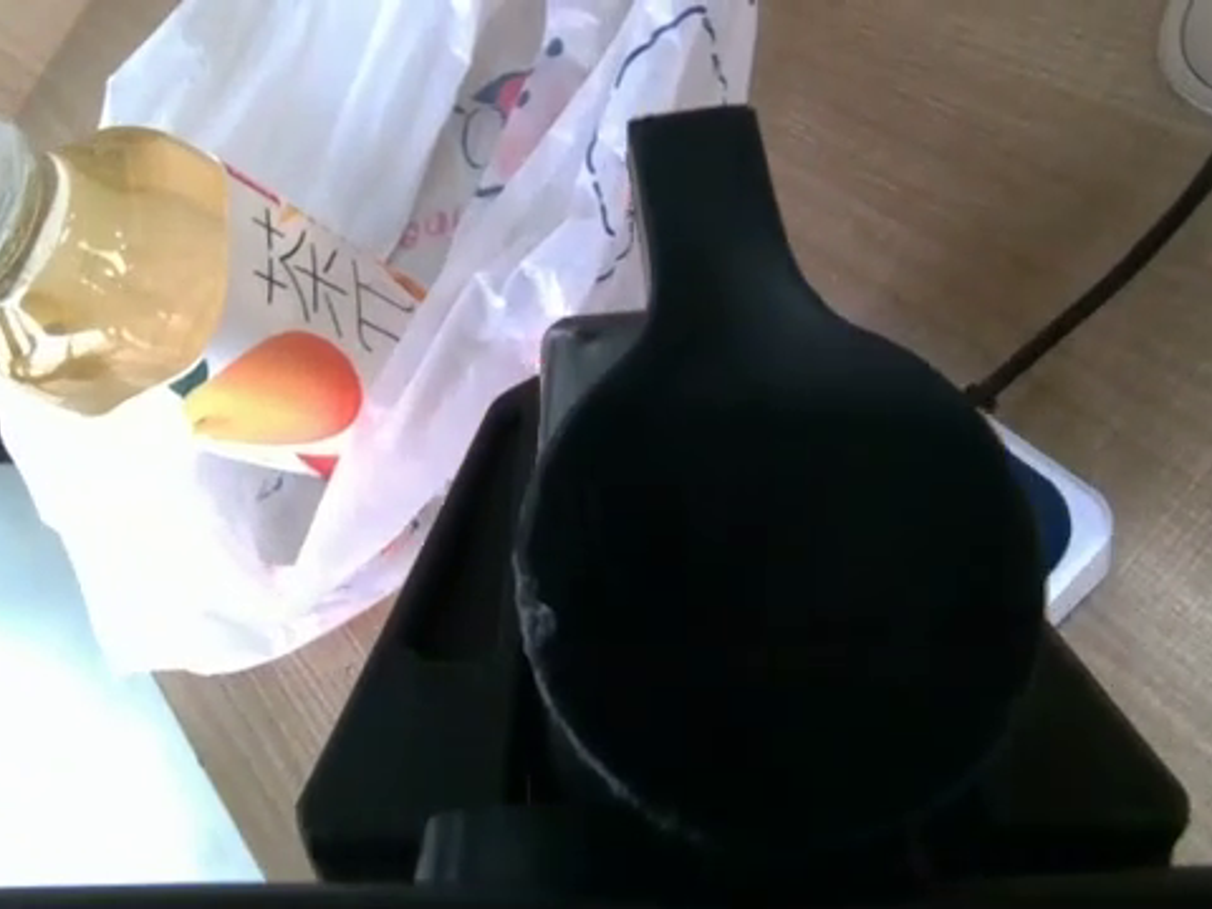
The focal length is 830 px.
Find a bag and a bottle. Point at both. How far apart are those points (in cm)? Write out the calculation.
Bag: pixel (430, 114), depth ~ 32.0 cm
Bottle: pixel (155, 281), depth ~ 17.9 cm
Gap across the image ~ 9.9 cm
Depth gap = 32.0 - 17.9 = 14.1 cm
Distance = sqrt(gap across the image**2 + depth gap**2) = sqrt(9.9**2 + 14.1**2) = 17.2 cm
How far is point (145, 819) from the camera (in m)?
1.267
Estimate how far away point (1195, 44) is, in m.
0.212
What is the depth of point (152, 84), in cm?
33.2
